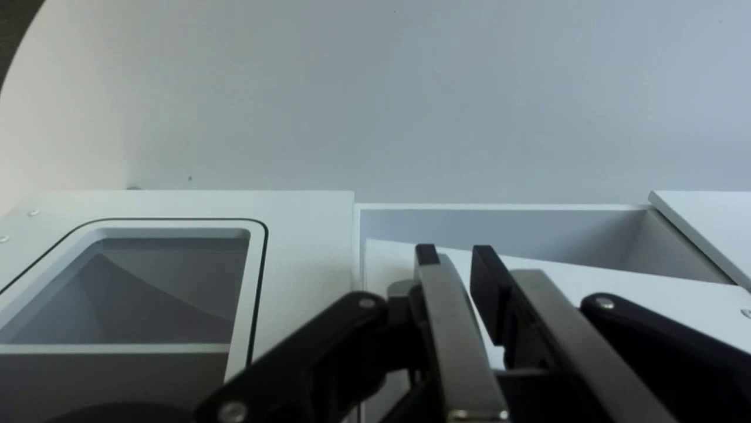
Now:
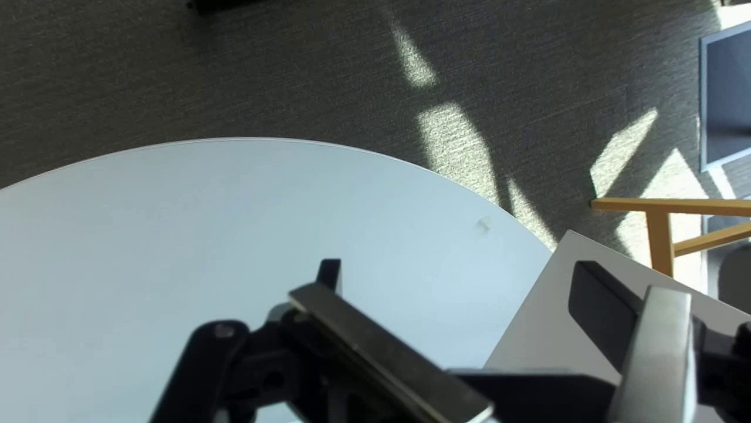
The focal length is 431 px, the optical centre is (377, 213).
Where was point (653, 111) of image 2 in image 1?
out of view
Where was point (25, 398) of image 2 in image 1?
[257, 123]
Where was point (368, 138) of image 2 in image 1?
out of view
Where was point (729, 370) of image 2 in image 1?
on the gripper
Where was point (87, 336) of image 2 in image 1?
[329, 64]
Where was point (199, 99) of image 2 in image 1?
out of view
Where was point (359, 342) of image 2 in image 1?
on the gripper
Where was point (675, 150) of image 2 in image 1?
out of view
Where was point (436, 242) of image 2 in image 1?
out of view
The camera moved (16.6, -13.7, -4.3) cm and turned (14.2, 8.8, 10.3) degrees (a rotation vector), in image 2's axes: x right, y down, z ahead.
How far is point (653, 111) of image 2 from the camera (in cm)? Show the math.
Match in image 1: out of view, so can't triangulate
Depth ≈ 136.2 cm
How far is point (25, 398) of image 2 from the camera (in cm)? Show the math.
Match in image 1: (257, 123)
Lens distortion: small
Corrected for the turn = (257, 123) rotated by (-14.2, -8.8, -10.3) degrees = (179, 259)
Shift in x = 179 - 25 = 154 px
Pixels from centre = 179 - 377 = -198 px
Depth = (focal length * move right - pixels from centre * move ahead) / shift = (431 * 16.6 - (-198) * (-4.3)) / 154 = (7154.6 - 851.4) / 154 = 6303.2 / 154 = 40.9 cm
